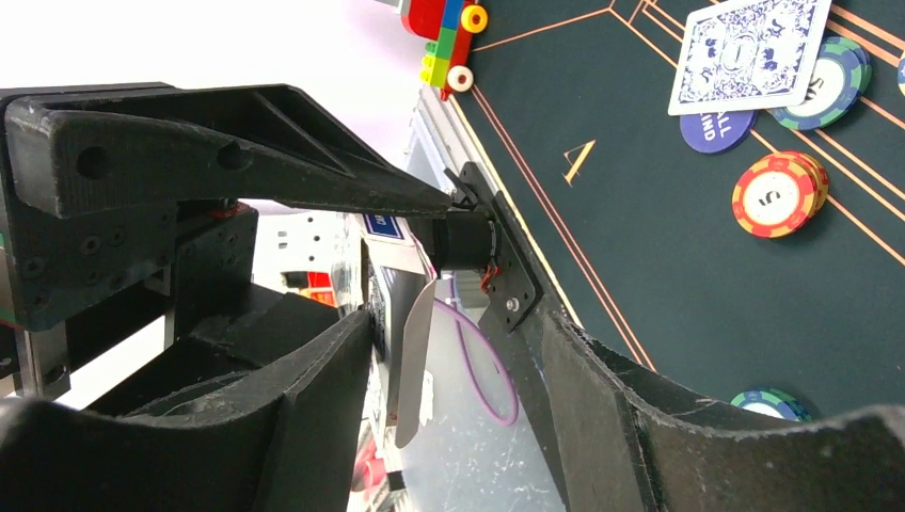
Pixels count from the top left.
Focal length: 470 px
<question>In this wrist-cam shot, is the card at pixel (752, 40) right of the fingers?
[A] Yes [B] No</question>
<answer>A</answer>
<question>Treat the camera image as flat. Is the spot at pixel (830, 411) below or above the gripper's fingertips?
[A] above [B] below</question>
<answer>B</answer>
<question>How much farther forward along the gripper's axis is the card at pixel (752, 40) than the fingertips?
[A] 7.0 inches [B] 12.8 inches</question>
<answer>A</answer>
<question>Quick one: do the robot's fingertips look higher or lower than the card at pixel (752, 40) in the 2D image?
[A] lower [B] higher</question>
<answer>A</answer>
